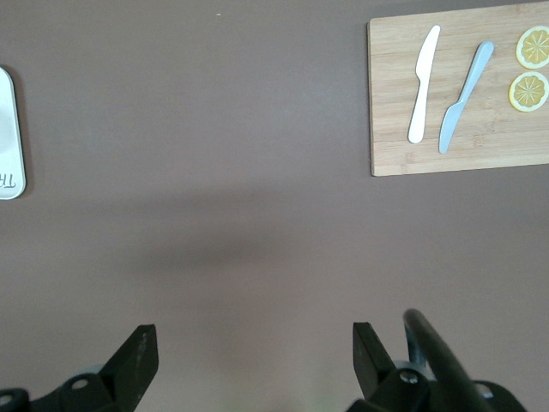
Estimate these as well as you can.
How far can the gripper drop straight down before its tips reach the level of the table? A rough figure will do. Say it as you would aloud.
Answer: Forty centimetres.
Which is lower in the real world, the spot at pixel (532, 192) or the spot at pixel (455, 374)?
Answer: The spot at pixel (532, 192).
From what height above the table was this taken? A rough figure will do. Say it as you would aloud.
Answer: Fifty-five centimetres.
